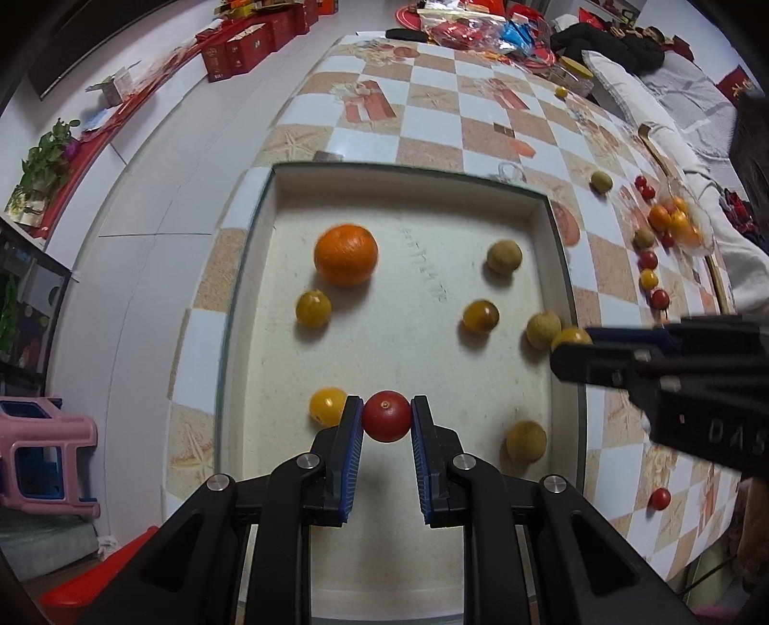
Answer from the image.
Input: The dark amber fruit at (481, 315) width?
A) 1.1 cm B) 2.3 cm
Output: B
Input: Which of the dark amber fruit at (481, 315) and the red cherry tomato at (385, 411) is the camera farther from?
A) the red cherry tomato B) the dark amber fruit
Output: B
